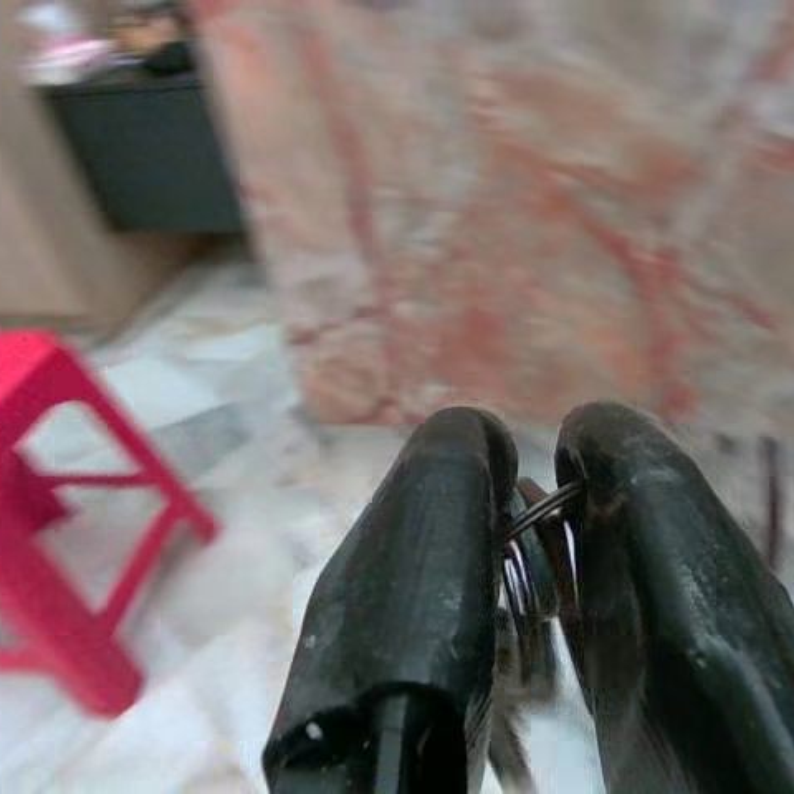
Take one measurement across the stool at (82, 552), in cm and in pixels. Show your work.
Actual span ~ 42.6 cm
Edge pixels: (82, 366), (82, 703)
Apparent span = 703 - 366 = 337 px
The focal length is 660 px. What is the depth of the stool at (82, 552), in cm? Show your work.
Depth = focal length * actual span / apparent span = 660 * 42.6 / 337 = 83.4 cm
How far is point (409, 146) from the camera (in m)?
0.68
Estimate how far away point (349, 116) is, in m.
0.67
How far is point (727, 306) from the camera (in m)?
0.74
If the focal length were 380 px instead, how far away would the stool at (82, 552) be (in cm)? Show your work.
Depth = focal length * actual span / apparent span = 380 * 42.6 / 337 = 48.0 cm
